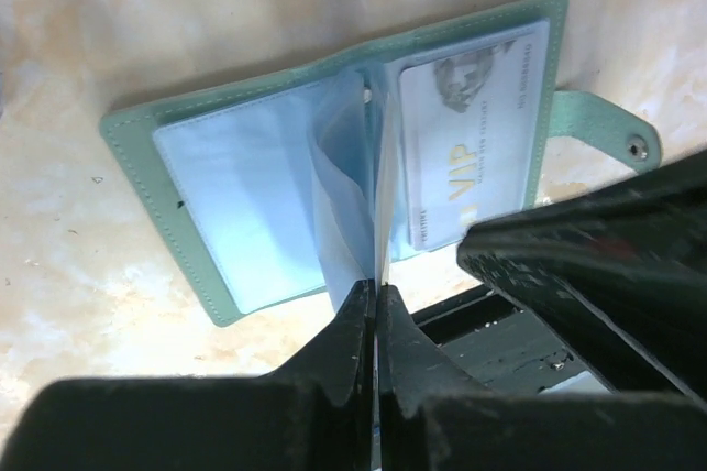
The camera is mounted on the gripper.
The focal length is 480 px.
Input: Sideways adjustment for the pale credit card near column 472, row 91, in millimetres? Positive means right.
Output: 35
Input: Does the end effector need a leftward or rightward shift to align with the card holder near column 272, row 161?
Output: left
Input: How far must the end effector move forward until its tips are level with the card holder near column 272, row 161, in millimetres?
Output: 44
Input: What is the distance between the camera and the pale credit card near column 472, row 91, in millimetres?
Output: 170
